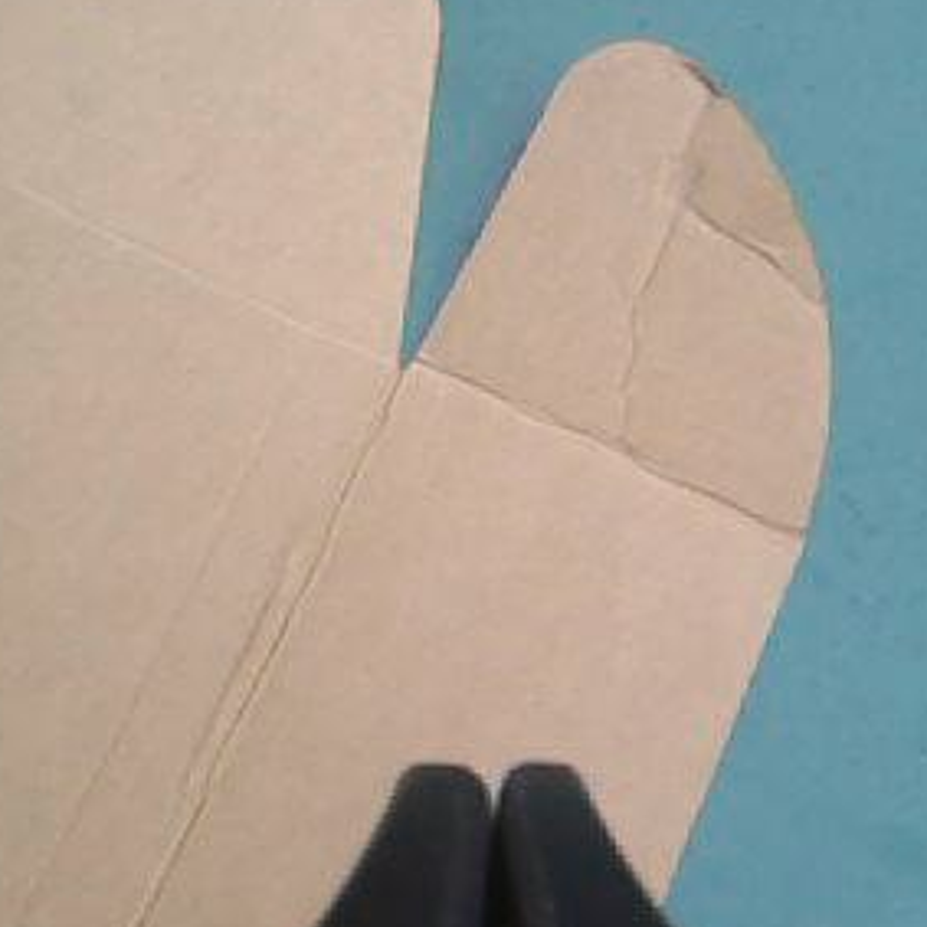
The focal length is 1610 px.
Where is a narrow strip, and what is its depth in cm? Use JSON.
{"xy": [538, 601], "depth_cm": 36.1}
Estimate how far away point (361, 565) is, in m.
0.358
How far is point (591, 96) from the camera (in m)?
0.389
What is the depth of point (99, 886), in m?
0.337
